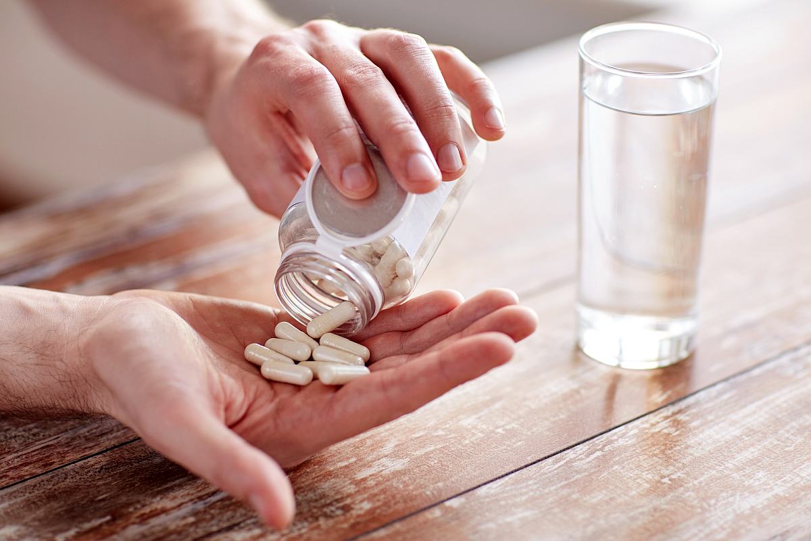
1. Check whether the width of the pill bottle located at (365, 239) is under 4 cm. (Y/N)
N
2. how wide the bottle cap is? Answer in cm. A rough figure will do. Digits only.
4
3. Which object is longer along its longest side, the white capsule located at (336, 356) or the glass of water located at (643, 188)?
glass of water
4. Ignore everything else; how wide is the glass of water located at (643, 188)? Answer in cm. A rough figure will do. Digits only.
5
